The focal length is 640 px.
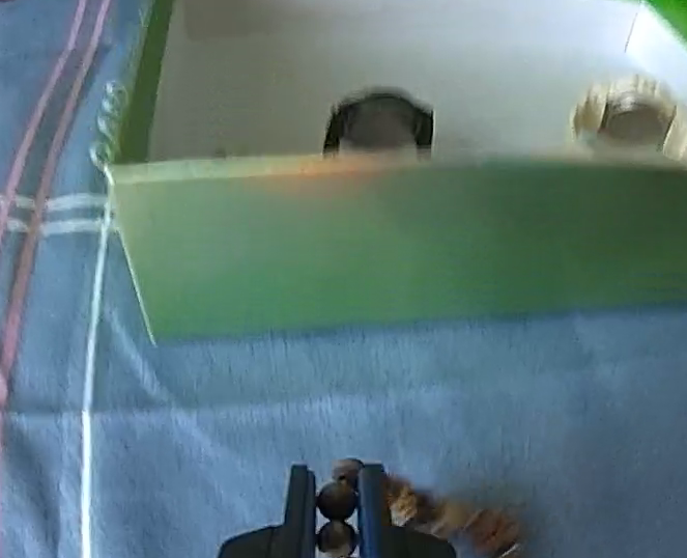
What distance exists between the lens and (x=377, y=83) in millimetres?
306

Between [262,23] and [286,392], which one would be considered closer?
[286,392]

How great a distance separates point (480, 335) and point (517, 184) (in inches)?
2.60

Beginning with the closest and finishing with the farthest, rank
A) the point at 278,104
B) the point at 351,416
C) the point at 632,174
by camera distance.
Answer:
the point at 632,174, the point at 351,416, the point at 278,104

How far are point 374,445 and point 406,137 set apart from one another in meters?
0.13

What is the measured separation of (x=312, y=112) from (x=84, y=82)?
0.12 m

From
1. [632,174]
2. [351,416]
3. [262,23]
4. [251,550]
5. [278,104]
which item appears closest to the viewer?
[251,550]

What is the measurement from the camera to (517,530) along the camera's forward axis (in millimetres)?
170

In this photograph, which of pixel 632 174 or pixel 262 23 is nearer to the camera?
pixel 632 174

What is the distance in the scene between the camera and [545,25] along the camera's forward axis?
0.34 metres

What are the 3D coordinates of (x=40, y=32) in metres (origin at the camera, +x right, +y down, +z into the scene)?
(-0.177, -0.149, 0.328)

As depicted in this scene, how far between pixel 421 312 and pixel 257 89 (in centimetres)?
14.9

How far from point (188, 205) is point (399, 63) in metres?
0.20

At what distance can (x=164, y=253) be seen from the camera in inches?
6.68

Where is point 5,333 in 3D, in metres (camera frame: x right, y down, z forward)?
(-0.119, 0.018, 0.201)

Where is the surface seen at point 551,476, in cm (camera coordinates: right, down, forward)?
(6.5, 6.0, 18.3)

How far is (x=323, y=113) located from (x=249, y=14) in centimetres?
8.5

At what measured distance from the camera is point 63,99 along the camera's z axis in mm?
289

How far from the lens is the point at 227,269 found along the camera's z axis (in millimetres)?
178

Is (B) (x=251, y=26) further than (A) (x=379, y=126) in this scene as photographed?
Yes

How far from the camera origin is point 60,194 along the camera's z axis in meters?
0.25

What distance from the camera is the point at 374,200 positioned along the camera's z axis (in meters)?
0.17

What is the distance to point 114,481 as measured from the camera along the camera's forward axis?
17.2cm
